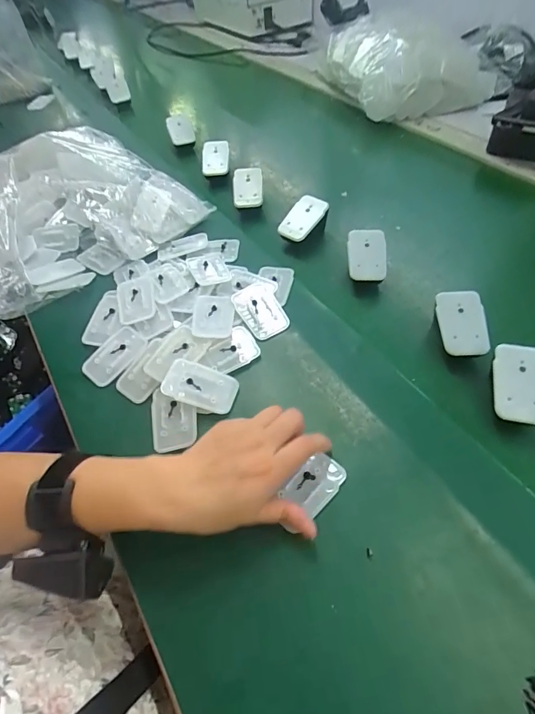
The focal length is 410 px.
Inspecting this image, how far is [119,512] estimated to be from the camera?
0.290m

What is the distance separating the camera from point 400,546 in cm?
31.2

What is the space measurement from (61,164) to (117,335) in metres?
0.297

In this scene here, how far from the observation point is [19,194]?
570mm

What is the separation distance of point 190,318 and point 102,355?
102mm

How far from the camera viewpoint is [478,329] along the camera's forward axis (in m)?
0.396

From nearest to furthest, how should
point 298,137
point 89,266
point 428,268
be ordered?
1. point 89,266
2. point 428,268
3. point 298,137

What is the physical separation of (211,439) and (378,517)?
0.479 feet

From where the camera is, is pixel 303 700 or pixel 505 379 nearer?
pixel 303 700

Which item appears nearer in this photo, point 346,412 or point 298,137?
point 346,412

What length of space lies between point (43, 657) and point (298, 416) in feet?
0.833

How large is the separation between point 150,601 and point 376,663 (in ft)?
0.544

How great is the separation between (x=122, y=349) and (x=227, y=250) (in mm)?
186

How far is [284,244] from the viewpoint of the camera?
536mm

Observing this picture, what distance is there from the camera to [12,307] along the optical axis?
0.490m

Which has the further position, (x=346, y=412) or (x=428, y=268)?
(x=428, y=268)

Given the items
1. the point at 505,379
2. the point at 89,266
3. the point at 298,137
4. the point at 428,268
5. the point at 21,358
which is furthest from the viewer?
the point at 298,137

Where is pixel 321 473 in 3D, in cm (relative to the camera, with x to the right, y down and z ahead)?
(4.6, 9.9, 35.1)

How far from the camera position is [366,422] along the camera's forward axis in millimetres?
376

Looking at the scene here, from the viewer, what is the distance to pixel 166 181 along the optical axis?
55.1 centimetres

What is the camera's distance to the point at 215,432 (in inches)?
12.80

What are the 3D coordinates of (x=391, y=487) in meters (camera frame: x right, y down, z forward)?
(0.102, 0.107, 0.339)

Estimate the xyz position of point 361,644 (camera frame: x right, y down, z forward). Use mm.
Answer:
(65, 199, 285)
